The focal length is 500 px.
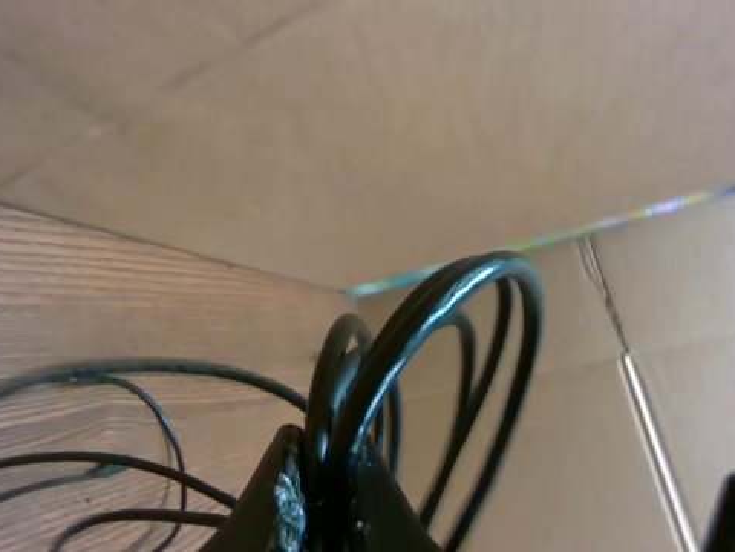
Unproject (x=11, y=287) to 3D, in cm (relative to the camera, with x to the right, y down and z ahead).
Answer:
(-25.3, 0.8, 33.5)

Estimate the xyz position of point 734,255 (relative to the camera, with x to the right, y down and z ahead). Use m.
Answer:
(0.577, -0.033, 0.818)

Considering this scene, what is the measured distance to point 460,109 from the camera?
386 mm

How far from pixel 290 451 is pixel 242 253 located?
0.53m

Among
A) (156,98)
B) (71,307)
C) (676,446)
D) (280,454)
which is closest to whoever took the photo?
(280,454)

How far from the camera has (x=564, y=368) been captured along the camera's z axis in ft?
2.88

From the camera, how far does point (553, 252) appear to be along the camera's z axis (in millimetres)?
907

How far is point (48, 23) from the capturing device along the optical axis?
22.0 cm

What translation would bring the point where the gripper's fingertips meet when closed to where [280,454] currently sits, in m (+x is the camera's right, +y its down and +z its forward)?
(-0.006, -0.006, -0.017)

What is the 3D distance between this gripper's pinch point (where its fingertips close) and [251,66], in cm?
25.5

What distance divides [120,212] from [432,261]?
0.54 m

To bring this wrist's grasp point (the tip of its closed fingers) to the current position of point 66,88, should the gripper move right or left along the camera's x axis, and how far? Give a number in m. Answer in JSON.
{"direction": "left", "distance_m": 0.159}

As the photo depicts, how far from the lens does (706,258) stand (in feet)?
2.72

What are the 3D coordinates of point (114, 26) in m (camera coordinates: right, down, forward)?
(-0.124, -0.121, 0.233)

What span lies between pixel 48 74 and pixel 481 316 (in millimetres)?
785

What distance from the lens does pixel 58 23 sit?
0.729ft

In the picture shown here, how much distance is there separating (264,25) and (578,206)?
0.56m

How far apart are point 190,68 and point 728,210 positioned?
87.4 cm

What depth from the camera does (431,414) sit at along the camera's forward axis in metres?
0.94

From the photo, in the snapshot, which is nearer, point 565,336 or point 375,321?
point 565,336

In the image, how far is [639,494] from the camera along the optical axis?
816 millimetres

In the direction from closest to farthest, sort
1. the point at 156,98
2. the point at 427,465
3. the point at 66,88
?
the point at 66,88 < the point at 156,98 < the point at 427,465

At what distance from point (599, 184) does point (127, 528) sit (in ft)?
2.02

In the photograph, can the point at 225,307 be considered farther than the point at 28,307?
Yes

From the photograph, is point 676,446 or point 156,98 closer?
point 156,98

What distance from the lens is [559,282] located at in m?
0.90

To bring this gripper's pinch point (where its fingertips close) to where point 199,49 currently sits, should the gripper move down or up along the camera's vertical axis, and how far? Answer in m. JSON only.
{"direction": "up", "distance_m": 0.156}
